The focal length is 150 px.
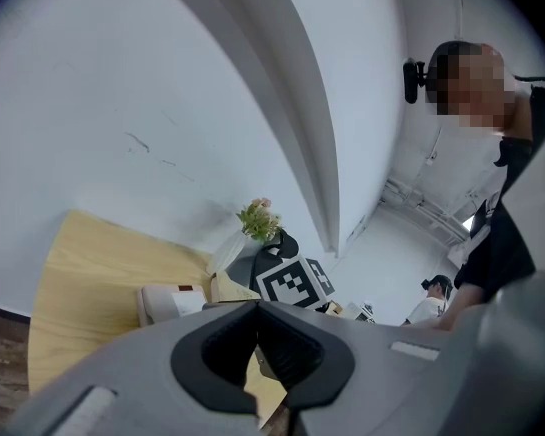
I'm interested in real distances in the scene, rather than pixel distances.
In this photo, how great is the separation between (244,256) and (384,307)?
3098mm

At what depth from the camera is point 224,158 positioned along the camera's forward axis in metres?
0.501

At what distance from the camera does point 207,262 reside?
1.956 feet

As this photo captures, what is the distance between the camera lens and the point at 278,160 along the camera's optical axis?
68.8 centimetres

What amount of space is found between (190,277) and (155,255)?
13.5 cm

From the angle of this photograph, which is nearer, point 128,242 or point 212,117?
point 128,242

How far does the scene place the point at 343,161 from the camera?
775mm

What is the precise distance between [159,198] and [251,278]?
1.773 ft

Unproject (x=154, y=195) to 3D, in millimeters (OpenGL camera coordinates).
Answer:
(-363, 76, -387)

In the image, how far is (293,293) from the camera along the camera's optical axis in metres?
0.160

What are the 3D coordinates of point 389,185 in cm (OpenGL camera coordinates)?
(230.0, 65.9, -260.8)

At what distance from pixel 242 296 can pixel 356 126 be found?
3.140 ft

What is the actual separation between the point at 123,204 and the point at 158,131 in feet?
0.778

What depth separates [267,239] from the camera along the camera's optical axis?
57.1 centimetres

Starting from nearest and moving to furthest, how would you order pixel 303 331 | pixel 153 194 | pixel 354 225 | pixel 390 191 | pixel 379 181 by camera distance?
pixel 303 331 → pixel 153 194 → pixel 379 181 → pixel 354 225 → pixel 390 191

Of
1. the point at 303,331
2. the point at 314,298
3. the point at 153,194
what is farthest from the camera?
the point at 153,194

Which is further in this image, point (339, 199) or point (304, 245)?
point (304, 245)

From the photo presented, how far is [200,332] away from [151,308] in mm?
242

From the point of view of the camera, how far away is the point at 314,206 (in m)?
1.228

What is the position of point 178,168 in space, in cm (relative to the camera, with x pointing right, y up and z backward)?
(-28.6, 15.8, -40.4)

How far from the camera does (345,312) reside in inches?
55.11

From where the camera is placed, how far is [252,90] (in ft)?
1.409

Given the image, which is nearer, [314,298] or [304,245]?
[314,298]
